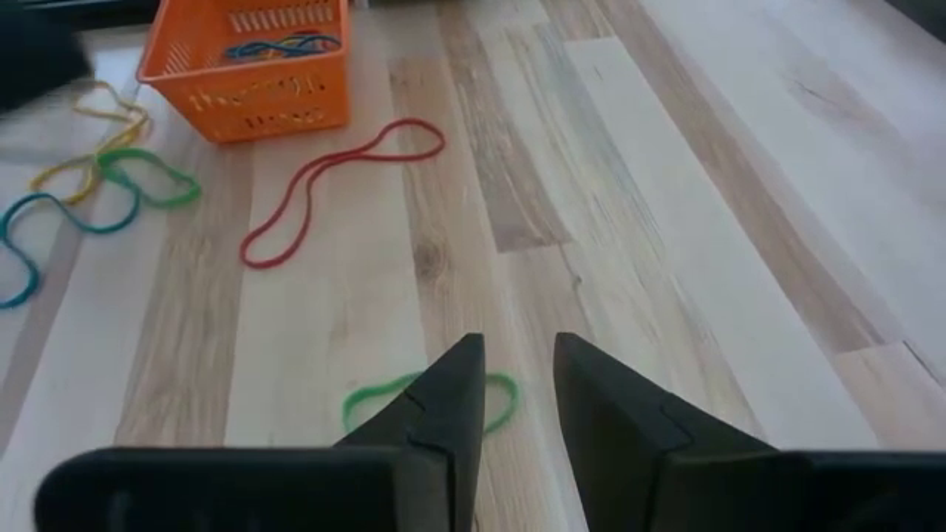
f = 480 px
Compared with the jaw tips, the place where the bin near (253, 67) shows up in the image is higher.
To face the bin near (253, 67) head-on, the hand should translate 0.129 meters to the left and 0.068 meters up.
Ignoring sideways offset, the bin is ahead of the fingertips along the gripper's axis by 0.178 meters.
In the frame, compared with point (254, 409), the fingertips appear higher.
